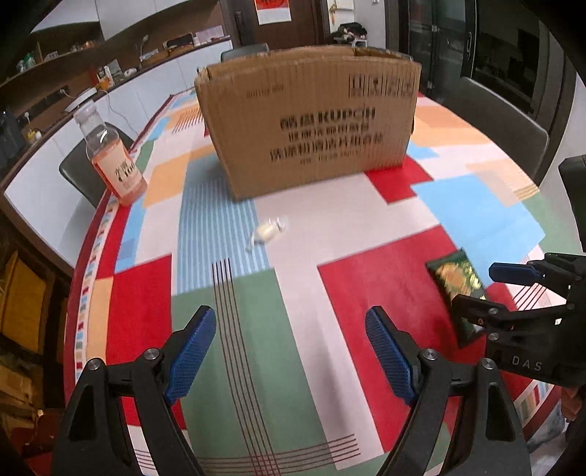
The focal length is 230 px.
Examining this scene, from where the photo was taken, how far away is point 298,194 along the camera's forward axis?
26.5 cm

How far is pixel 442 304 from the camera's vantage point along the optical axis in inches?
6.59

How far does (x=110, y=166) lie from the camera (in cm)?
25.1

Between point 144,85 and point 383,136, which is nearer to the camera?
point 383,136

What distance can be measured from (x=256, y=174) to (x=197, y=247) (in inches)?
4.15

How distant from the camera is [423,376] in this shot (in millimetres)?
63

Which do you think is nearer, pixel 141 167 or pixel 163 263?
pixel 163 263

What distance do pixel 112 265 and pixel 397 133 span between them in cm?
41.3

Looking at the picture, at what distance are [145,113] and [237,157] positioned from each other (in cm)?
208.1

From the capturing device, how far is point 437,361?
0.213ft

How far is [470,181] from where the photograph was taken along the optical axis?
253mm

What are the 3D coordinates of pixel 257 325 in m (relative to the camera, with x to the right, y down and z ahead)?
(-0.028, 0.065, 0.183)

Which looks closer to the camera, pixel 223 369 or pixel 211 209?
pixel 223 369

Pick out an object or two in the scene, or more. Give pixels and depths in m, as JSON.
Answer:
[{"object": "cardboard box", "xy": [311, 121], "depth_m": 0.198}, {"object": "small wrapped candy", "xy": [266, 231], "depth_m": 0.227}]

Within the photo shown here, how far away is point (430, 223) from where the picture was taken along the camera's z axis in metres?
0.219

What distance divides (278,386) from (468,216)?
0.286 meters

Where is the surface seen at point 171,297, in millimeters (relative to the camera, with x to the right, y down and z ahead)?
(-123, 50, 207)

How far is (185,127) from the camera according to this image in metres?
0.469
